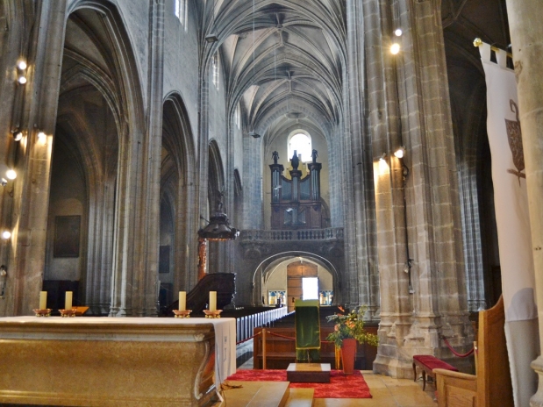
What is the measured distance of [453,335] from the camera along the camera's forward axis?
892 centimetres

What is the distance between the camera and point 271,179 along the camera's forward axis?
115 ft

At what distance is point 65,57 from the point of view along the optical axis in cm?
1686

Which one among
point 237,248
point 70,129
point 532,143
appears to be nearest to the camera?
point 532,143

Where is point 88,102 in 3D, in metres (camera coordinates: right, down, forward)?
(-7.26, -4.01, 20.73)

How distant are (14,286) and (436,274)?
714 centimetres

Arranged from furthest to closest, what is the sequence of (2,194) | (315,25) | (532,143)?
(315,25) > (2,194) > (532,143)

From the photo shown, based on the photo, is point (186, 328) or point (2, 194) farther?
point (2, 194)

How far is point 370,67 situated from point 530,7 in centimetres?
738

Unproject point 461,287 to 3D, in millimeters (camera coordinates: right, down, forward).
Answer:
(3314, 1458, 9204)

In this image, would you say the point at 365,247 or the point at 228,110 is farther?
the point at 228,110

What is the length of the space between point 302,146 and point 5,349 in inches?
1305

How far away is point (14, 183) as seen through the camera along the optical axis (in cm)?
905

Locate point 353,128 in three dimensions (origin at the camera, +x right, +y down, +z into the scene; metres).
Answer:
(2.59, -2.36, 16.57)

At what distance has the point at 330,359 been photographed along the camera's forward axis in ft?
35.6

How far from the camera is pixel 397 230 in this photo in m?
9.43

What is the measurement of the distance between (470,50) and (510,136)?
15.0 m

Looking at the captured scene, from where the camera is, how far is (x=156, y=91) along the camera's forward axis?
52.3 ft

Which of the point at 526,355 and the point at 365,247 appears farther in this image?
the point at 365,247

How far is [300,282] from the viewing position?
36.3 meters

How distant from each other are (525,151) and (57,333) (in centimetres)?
394

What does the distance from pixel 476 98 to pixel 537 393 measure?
18.2 m

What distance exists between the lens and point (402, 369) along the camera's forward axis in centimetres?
847
